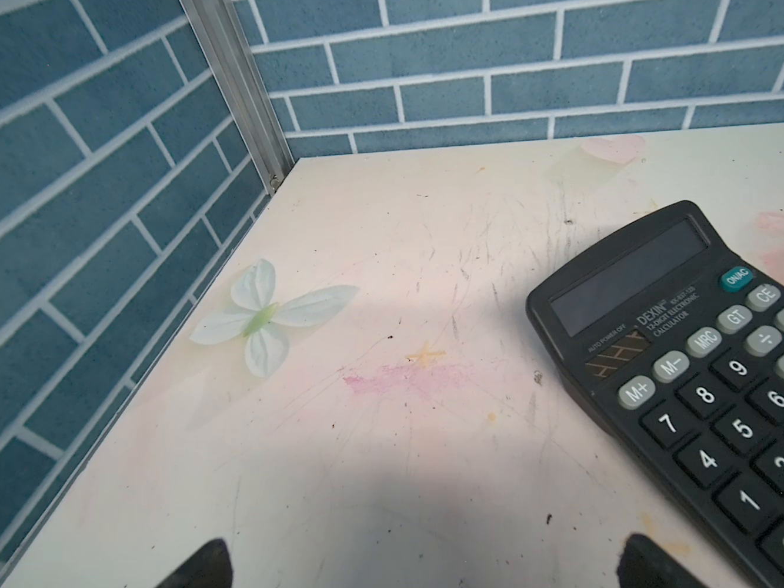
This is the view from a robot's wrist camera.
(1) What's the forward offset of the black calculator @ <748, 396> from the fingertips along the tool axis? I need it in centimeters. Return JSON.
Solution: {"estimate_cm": 7.2}
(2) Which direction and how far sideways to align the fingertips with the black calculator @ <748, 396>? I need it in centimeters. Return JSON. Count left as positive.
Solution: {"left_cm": -13.6}
